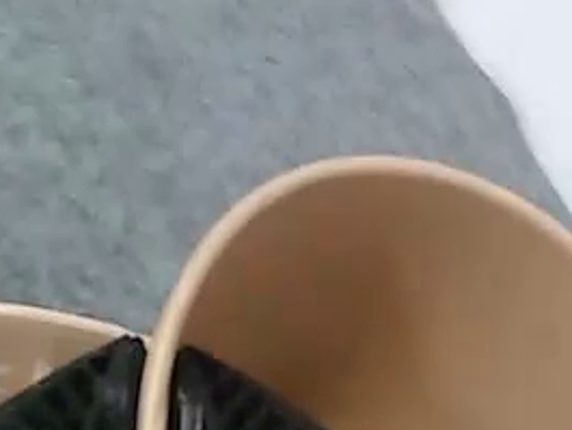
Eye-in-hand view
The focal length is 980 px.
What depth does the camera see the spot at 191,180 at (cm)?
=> Looks like 47.4 cm.
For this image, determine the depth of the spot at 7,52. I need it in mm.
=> The depth is 465 mm.
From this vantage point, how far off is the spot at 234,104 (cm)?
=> 50.8 cm.
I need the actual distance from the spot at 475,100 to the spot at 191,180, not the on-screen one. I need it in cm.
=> About 19.8 cm, straight-line.
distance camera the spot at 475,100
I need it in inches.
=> Looks like 23.0 in.
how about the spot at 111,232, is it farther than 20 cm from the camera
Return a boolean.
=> True
